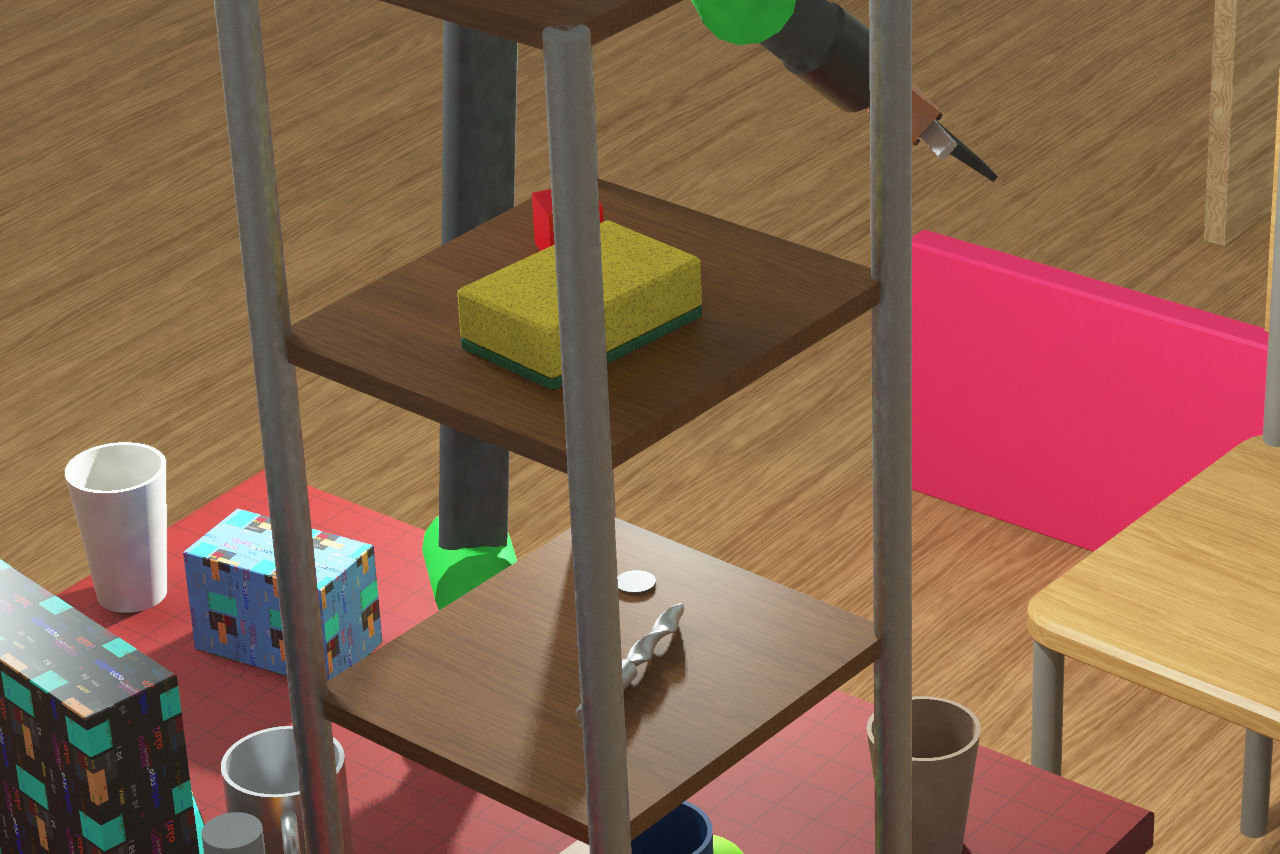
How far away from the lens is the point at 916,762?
6.834ft

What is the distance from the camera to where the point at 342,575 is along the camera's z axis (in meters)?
2.32

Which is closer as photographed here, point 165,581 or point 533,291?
point 533,291

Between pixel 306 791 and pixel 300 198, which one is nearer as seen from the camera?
pixel 306 791

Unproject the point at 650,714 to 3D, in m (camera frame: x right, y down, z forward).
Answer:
(0.006, 0.159, 1.873)

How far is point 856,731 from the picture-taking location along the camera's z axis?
2.27 meters

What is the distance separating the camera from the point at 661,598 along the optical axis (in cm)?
197.7

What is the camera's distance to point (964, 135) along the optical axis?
4.98 metres

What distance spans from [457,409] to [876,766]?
0.41m

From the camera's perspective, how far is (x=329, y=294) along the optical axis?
181.57 inches

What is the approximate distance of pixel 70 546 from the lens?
13.317ft

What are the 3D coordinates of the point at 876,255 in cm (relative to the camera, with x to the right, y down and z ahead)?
(12.6, -9.2, 181.3)

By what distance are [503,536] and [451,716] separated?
357 millimetres

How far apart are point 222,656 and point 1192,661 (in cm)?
94.2

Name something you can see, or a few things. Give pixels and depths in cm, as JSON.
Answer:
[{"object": "coin", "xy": [636, 582], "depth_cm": 198.9}, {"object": "cup", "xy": [122, 522], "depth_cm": 239.1}]

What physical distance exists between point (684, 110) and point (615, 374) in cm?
338.6

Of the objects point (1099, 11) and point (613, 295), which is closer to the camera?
point (613, 295)

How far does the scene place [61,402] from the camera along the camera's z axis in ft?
14.35
